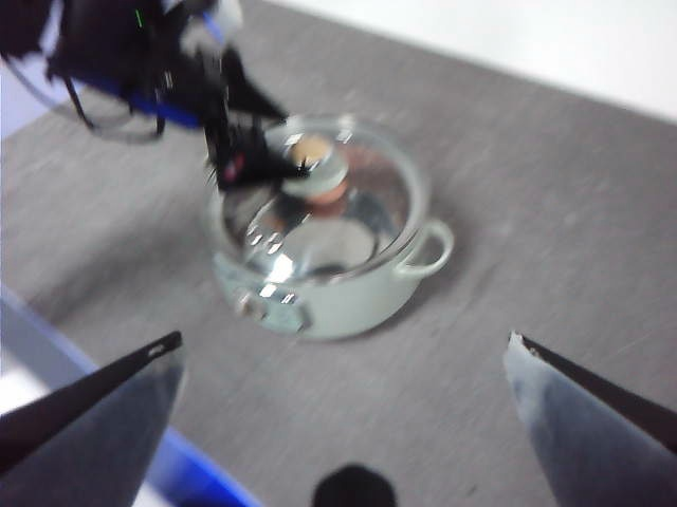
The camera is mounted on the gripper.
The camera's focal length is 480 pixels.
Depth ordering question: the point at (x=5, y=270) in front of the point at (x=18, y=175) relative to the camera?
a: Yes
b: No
a
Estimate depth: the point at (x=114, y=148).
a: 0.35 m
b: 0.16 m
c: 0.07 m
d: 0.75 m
d
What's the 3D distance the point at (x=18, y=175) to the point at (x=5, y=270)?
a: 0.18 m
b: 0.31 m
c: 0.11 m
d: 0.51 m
a
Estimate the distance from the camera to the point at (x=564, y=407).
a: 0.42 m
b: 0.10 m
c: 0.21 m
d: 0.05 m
b
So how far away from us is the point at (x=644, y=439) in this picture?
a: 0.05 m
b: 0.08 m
b
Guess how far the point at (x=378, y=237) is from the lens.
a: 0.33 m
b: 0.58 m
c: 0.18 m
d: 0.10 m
b
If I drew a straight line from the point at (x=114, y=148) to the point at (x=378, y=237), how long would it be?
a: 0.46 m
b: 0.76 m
a
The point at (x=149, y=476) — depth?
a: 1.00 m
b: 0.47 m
b
